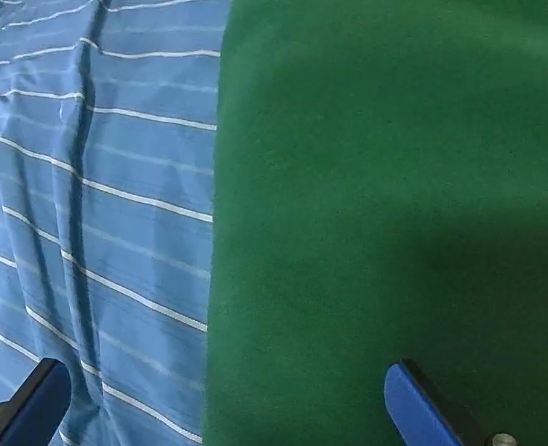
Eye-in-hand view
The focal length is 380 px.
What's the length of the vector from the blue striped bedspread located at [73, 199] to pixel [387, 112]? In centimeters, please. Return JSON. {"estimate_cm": 24.7}
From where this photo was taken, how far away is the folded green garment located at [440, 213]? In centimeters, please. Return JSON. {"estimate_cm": 12.6}
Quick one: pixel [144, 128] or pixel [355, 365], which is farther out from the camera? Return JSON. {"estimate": "pixel [144, 128]"}
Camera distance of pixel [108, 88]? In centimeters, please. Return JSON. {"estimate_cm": 30.7}
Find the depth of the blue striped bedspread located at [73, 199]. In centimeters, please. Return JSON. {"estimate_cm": 27.6}
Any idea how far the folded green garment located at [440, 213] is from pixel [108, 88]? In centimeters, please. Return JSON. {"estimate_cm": 29.8}
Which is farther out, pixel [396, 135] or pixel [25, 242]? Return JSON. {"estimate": "pixel [25, 242]"}
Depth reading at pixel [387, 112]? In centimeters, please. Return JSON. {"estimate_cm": 13.7}
